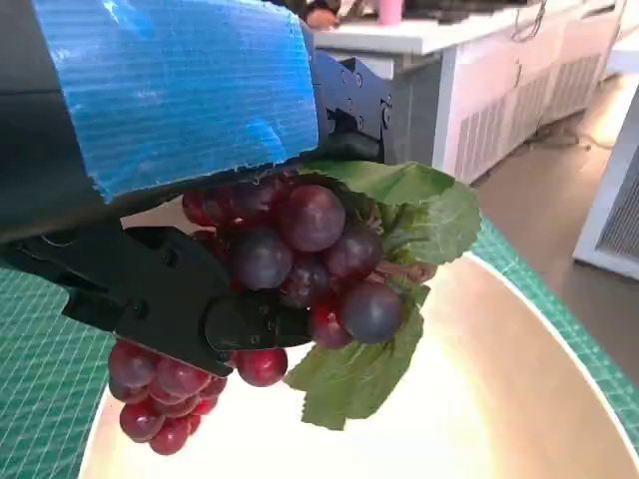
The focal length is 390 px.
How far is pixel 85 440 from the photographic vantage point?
234 millimetres

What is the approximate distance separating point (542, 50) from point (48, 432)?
1998 mm

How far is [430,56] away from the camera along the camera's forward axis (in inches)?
49.75

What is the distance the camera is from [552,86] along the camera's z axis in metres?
1.84

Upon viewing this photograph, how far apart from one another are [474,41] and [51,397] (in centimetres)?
143.9

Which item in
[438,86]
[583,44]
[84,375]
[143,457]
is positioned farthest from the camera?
[583,44]

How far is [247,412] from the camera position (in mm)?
235

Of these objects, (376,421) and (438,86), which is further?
(438,86)

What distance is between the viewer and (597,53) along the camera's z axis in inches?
80.88

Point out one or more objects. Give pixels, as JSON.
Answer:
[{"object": "pale plate", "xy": [498, 398]}]

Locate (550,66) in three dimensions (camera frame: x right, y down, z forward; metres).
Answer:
(1.044, -0.789, 1.740)

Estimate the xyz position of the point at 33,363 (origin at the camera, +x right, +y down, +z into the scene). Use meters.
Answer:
(-0.209, 0.090, 0.285)

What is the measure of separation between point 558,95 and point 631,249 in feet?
3.80

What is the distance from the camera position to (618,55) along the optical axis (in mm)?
759

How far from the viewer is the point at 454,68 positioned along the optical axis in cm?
124.9

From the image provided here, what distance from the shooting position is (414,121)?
55.96 inches

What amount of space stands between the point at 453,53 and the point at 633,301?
89.6 cm

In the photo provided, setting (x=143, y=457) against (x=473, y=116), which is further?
(x=473, y=116)
